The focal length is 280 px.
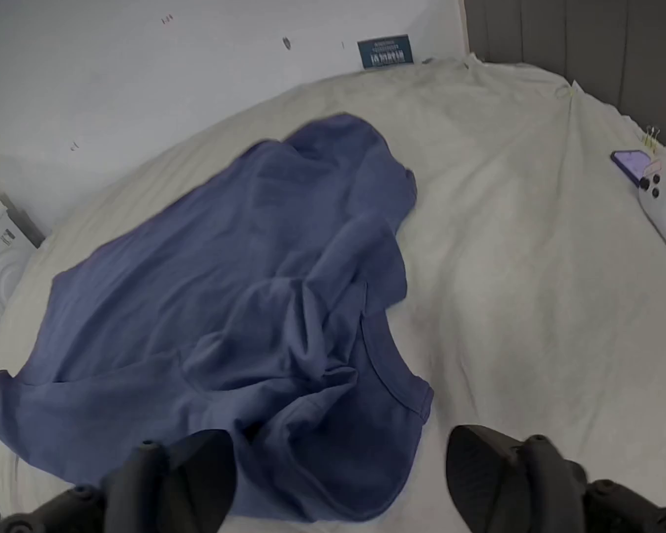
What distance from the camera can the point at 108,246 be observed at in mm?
403

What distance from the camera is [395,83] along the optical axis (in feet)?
1.756

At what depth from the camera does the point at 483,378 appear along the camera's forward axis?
0.437ft

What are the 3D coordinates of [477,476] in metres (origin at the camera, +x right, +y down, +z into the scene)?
(0.049, 0.069, 0.067)

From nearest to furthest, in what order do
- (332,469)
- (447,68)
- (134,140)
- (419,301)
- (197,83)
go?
(332,469)
(419,301)
(447,68)
(197,83)
(134,140)

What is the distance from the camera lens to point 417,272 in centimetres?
19.2

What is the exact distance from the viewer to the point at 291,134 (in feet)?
1.058

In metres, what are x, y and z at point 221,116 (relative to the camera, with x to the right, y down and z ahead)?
(-0.410, -0.563, 0.896)

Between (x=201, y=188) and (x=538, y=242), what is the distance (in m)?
0.421

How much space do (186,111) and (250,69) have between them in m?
0.282

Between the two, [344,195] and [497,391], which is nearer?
[497,391]

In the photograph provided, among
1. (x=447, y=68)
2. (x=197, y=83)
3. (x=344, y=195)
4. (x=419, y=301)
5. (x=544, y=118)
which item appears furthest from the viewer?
(x=197, y=83)

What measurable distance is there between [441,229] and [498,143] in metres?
0.169

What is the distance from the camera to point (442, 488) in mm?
102

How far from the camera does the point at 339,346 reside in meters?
0.155

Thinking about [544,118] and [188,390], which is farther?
[544,118]

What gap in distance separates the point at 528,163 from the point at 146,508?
35.6cm

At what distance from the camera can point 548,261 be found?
0.165 meters

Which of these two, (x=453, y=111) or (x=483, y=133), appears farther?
(x=453, y=111)

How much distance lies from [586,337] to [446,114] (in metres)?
0.351

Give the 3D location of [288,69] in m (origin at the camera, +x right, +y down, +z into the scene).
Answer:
(-0.157, -0.689, 0.818)

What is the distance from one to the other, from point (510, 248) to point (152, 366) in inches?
11.86

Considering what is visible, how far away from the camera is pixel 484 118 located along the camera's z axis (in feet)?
1.056
